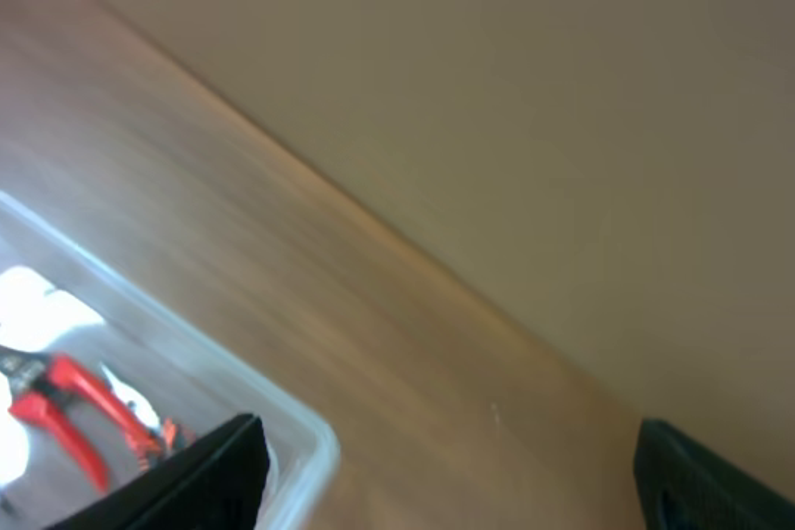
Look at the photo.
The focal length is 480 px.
Question: how far are the fingertips from the container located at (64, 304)?
A) 1412 mm B) 789 mm C) 441 mm
Answer: C

Question: How much space is there between your fingertips and the red pliers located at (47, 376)?
A) 852 mm B) 421 mm
Answer: B

